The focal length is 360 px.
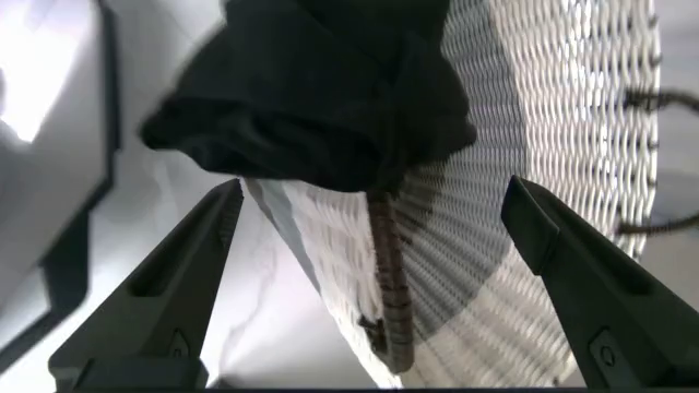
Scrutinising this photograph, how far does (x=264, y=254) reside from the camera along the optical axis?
0.668 meters

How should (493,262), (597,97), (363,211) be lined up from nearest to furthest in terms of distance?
(363,211)
(597,97)
(493,262)

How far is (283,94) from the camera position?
165mm

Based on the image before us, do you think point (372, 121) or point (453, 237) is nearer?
point (372, 121)

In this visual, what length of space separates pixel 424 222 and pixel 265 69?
0.472m

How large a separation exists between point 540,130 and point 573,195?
85 mm

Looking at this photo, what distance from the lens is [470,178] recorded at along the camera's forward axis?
541mm

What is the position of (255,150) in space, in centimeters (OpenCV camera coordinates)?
(-4.8, -2.4, 18.7)

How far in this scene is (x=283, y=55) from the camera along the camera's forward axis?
17.3 centimetres

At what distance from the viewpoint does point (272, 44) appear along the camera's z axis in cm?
18.1

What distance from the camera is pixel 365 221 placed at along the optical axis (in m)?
0.193

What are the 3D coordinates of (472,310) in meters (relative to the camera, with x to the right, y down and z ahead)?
(0.170, 0.155, 0.480)

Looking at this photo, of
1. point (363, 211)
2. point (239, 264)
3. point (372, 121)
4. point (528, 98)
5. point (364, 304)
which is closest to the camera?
point (372, 121)

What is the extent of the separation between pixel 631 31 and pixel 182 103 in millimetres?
366

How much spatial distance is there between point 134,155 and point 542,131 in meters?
0.555

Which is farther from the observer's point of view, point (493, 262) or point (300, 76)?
point (493, 262)

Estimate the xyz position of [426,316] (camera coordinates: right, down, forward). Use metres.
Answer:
(0.114, 0.172, 0.510)

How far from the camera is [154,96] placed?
20.26 inches

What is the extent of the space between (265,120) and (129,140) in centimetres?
44.6

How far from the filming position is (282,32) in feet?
0.586

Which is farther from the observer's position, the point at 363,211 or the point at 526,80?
the point at 526,80

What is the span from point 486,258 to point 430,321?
119 millimetres

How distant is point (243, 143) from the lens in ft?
0.638
